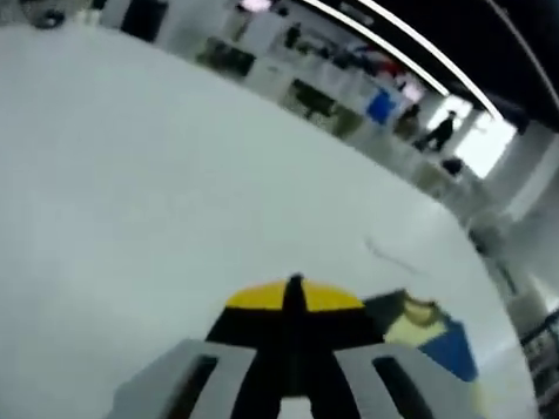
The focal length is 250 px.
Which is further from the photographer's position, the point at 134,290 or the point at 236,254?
the point at 236,254

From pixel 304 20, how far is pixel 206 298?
6.691 m

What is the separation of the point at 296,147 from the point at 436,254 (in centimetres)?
54.6

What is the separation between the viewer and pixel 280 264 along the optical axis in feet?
1.201

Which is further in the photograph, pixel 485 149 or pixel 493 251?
pixel 485 149

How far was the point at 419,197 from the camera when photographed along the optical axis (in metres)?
0.985

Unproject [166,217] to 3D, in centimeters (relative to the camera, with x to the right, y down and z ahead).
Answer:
(-15.7, 1.5, 32.2)

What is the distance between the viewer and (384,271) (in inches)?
18.65

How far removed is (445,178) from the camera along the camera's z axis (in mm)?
2231

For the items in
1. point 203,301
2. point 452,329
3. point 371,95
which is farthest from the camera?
point 371,95

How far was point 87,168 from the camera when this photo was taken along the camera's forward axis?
292 mm

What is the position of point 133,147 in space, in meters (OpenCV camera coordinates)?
(-0.259, -0.101, 0.376)

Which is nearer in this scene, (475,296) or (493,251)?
(475,296)

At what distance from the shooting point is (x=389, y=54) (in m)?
4.837

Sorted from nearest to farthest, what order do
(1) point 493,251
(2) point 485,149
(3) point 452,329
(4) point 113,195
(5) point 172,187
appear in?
(4) point 113,195 < (5) point 172,187 < (3) point 452,329 < (1) point 493,251 < (2) point 485,149

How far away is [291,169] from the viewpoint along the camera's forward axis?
596 millimetres

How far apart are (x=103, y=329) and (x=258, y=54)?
7.556 ft

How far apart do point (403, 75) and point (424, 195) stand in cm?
545.9

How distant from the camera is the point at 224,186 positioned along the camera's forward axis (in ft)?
1.425

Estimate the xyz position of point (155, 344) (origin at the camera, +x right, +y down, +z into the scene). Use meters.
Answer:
(-0.125, 0.140, 0.203)

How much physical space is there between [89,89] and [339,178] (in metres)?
0.713

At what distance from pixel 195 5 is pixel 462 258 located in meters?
2.991

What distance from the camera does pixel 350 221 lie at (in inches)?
21.88
